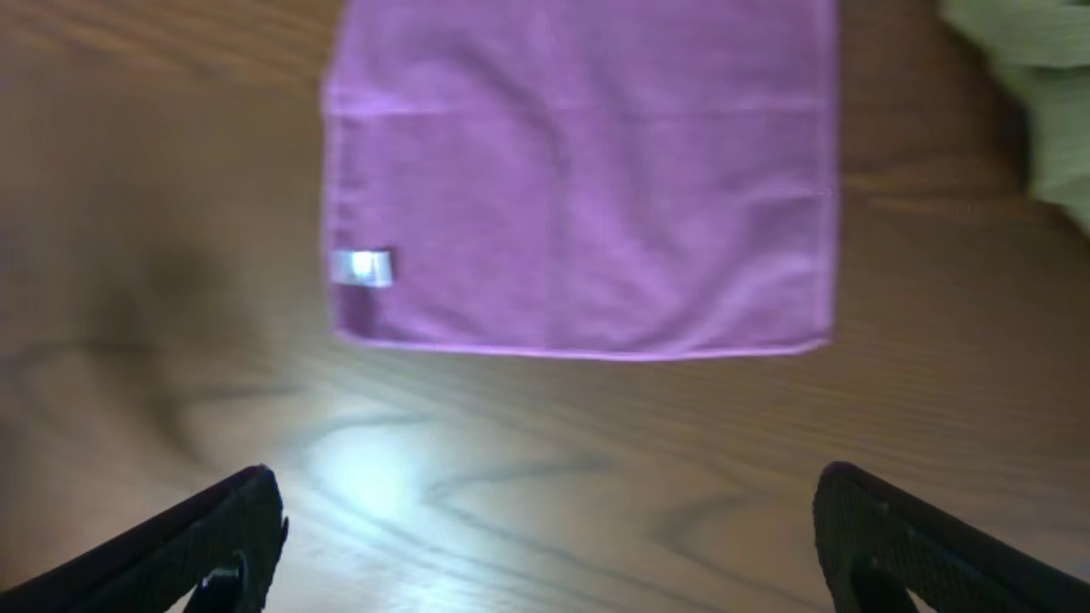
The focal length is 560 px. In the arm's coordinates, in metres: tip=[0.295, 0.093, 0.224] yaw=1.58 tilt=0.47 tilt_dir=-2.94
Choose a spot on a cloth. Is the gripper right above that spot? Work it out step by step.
Cloth: pixel (581, 143)
Going straight down, the gripper lands at: (580, 374)
Gap right in the picture ≈ 0.000 m
Gap up in the picture ≈ 0.136 m
Picture right, in the arm's axes = (cos(yaw), sin(yaw)) = (cos(1.58), sin(1.58)) = (-0.009, 1.000)
Picture up, in the arm's axes = (-sin(yaw), cos(yaw)) = (-1.000, -0.009)
Move = gap right × picture right + gap up × picture up = 0.000 × (-0.009, 1.000) + 0.136 × (-1.000, -0.009) = (-0.136, -0.001) m
Target = tip + move = (0.295, 0.093) + (-0.136, -0.001) = (0.159, 0.092) m
Distance to move = √((-0.136)² + (-0.001)²) = 0.136 m
Lined up (within 0.02 m)? 0.136 ≥ 0.02, so no
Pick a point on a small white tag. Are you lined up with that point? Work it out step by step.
Small white tag: pixel (361, 269)
Going straight down, the gripper lands at: (580, 374)
Gap right in the picture ≈ -0.134 m
Gap up in the picture ≈ 0.062 m
Picture right, in the arm's axes = (cos(yaw), sin(yaw)) = (cos(1.58), sin(1.58)) = (-0.009, 1.000)
Picture up, in the arm's axes = (-sin(yaw), cos(yaw)) = (-1.000, -0.009)
Move = gap right × picture right + gap up × picture up = -0.134 × (-0.009, 1.000) + 0.062 × (-1.000, -0.009) = (-0.061, -0.135) m
Target = tip + move = (0.295, 0.093) + (-0.061, -0.135) = (0.234, -0.042) m
Distance to move = √((-0.061)² + (-0.135)²) = 0.148 m
Lined up (within 0.02 m)? 0.148 ≥ 0.02, so no
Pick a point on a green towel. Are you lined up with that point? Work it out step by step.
Green towel: pixel (1031, 33)
Going straight down, the gripper lands at: (580, 374)
Gap right in the picture ≈ 0.223 m
Gap up in the picture ≈ 0.175 m
Picture right, in the arm's axes = (cos(yaw), sin(yaw)) = (cos(1.58), sin(1.58)) = (-0.009, 1.000)
Picture up, in the arm's axes = (-sin(yaw), cos(yaw)) = (-1.000, -0.009)
Move = gap right × picture right + gap up × picture up = 0.223 × (-0.009, 1.000) + 0.175 × (-1.000, -0.009) = (-0.177, 0.221) m
Target = tip + move = (0.295, 0.093) + (-0.177, 0.221) = (0.118, 0.314) m
Distance to move = √((-0.177)² + 0.221²) = 0.283 m
Lined up (within 0.02 m)? 0.283 ≥ 0.02, so no
